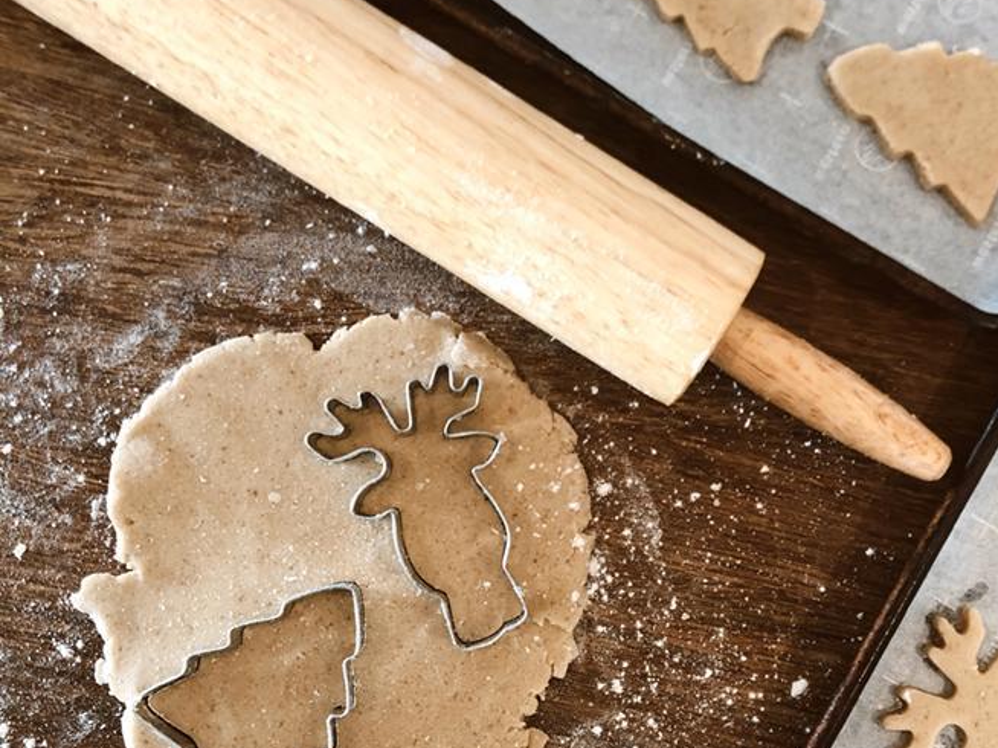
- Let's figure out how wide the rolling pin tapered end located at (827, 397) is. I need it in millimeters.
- That'd be about 24mm.
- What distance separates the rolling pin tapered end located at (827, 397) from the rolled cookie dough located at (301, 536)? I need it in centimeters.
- I get 20.5cm.
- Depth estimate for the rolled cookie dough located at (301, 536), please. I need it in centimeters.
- 70.7cm or so.
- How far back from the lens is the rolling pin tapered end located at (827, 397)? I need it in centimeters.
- About 66.5cm from the camera.
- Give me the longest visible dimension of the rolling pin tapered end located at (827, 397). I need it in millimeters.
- Roughly 92mm.
